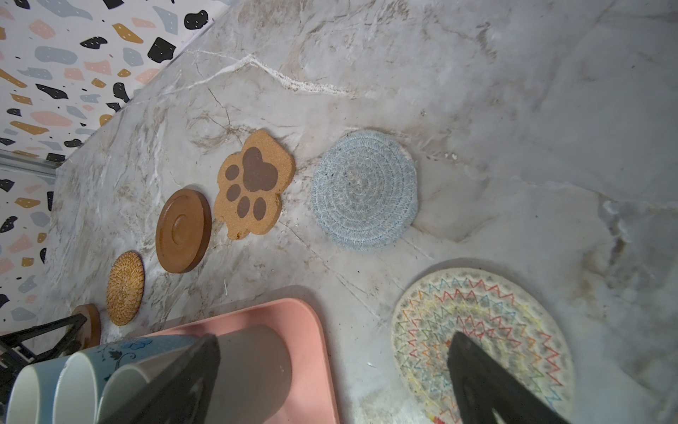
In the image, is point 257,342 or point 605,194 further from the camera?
point 257,342

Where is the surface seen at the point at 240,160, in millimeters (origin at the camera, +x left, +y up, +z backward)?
(117, 58, -298)

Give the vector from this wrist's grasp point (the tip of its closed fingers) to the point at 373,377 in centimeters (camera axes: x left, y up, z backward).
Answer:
(-3.2, -7.7, -9.9)

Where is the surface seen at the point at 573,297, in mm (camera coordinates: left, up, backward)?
(-150, -51, -148)

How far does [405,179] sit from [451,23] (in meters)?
0.136

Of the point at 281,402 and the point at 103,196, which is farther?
the point at 103,196

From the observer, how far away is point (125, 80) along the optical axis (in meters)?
0.496

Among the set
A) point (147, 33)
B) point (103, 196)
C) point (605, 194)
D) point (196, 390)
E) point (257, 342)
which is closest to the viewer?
point (196, 390)

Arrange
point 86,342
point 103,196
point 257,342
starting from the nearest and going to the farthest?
point 257,342
point 86,342
point 103,196

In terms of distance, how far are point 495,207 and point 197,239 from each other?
32.3cm

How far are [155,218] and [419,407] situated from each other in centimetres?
41.8

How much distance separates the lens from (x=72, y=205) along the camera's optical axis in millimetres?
543

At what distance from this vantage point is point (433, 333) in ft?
0.573

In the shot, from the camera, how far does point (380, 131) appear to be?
0.221 m

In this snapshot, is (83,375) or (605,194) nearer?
(605,194)

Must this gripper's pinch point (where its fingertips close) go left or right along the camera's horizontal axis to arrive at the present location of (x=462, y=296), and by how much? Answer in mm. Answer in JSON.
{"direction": "right", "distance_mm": 91}

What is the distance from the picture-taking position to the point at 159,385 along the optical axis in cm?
6.8

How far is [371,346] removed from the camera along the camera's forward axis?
0.651ft

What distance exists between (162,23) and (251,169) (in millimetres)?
355

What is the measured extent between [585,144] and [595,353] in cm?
12.0

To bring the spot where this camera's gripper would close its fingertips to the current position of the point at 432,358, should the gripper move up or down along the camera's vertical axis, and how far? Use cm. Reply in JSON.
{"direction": "down", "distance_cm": 4.9}

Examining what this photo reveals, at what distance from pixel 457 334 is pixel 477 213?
0.373 feet

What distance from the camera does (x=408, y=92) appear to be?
21.8cm

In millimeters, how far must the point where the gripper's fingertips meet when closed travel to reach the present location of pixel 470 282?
120

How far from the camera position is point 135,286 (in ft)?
1.195

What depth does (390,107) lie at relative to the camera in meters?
0.224

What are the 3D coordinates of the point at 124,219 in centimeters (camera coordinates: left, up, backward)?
(37.0, -1.6, -42.2)
